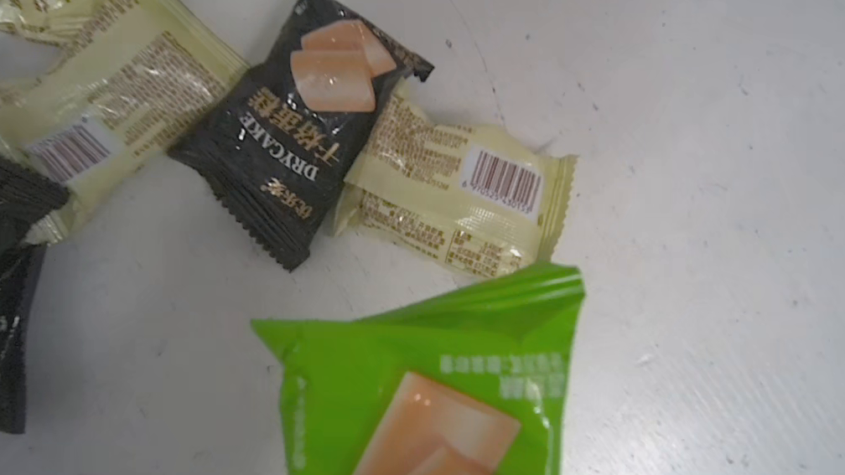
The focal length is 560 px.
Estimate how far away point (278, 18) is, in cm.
21.4
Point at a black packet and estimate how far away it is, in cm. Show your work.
Pixel: (275, 150)
Edges: (231, 213), (363, 17)
Apparent size = √((363 − 231)² + (213 − 17)²) = 236 px
Physical size ≈ 7.6 cm
Distance from the camera = focal length × physical size ÷ apparent size = 560 × 7.6 ÷ 236 = 18.0 cm
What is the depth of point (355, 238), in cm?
20.1
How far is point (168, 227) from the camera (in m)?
0.199
